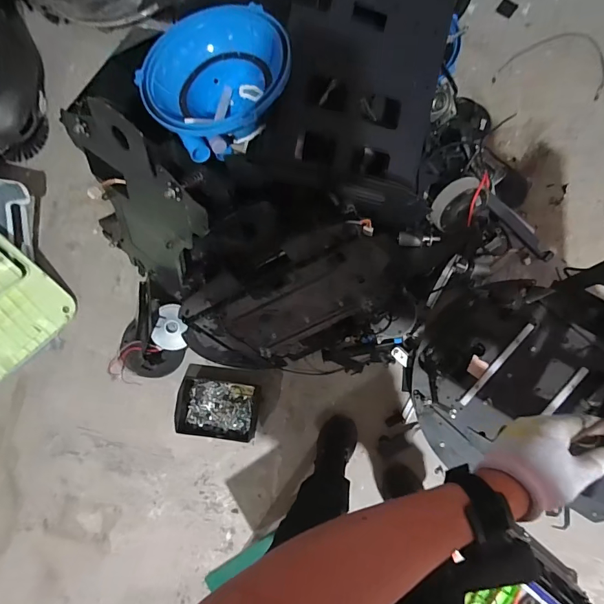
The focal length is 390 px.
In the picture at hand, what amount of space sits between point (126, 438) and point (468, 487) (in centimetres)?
123.3

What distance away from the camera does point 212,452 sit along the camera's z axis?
124.8 cm

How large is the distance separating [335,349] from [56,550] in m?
1.178

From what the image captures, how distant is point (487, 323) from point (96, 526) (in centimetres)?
136.1

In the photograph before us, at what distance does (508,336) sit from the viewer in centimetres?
106.8

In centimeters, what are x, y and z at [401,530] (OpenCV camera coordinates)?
(7.8, 18.0, 29.7)

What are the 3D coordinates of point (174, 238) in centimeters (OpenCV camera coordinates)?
(-30.0, -14.7, 97.4)

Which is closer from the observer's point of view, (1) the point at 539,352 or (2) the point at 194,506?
(1) the point at 539,352

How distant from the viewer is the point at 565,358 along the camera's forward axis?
1026 mm

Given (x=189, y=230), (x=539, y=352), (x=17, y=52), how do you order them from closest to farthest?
(x=189, y=230)
(x=539, y=352)
(x=17, y=52)

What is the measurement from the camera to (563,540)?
40.50 inches

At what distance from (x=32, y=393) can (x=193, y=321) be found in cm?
88.6

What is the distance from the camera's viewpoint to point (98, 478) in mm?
1335

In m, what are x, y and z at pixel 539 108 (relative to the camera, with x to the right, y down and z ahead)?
(0.767, -0.620, 1.248)

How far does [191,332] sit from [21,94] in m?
1.252

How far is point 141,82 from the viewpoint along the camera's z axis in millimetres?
846

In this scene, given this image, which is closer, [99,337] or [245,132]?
[245,132]

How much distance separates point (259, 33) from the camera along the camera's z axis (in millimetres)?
854

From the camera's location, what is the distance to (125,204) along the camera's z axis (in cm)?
102.7

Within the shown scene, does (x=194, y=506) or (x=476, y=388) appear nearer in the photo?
(x=476, y=388)

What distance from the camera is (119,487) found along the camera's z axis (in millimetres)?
1273

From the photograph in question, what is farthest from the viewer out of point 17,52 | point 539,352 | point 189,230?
point 17,52

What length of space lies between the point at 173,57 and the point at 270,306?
0.555m
